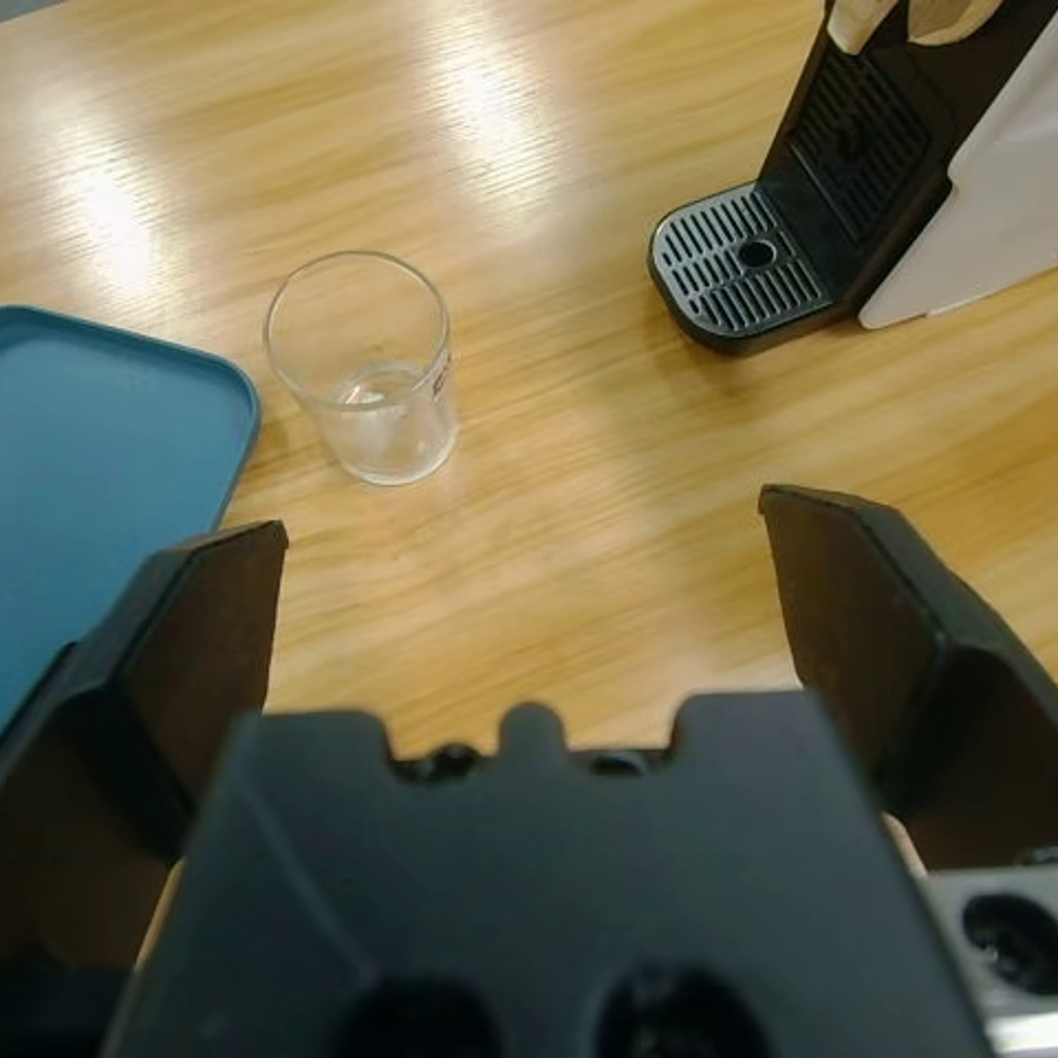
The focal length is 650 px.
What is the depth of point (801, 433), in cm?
34.0
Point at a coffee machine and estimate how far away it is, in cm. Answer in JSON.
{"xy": [968, 144], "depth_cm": 23.5}
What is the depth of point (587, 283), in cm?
36.2
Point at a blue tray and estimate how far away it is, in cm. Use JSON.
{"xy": [62, 446], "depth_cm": 33.0}
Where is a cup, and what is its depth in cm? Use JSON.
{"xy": [355, 320], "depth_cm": 31.5}
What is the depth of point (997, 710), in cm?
7.2
